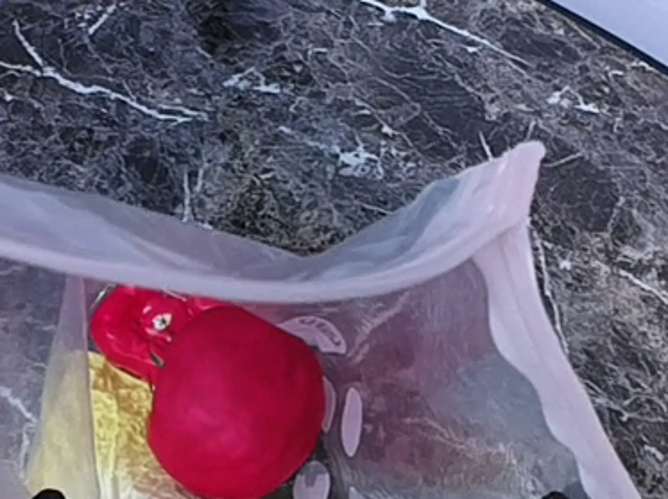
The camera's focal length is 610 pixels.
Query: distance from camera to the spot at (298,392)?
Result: ~25.1cm
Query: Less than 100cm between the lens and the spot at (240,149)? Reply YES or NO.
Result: YES
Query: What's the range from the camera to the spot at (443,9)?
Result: ~48.8cm
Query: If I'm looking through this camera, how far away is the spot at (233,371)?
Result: ~23.8cm
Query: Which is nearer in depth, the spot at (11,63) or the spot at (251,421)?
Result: the spot at (251,421)
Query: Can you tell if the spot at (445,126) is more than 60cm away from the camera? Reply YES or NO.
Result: NO
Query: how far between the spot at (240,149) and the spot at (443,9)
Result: ~21.7cm
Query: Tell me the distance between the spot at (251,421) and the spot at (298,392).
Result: ~2.6cm
